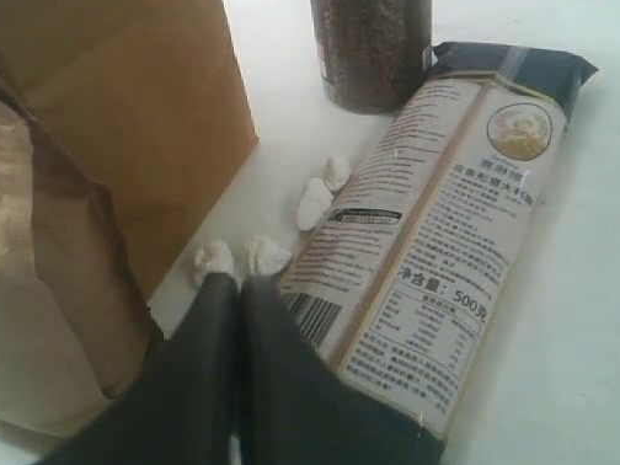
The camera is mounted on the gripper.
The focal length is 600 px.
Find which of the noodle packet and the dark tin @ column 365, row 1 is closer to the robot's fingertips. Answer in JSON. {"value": "noodle packet"}
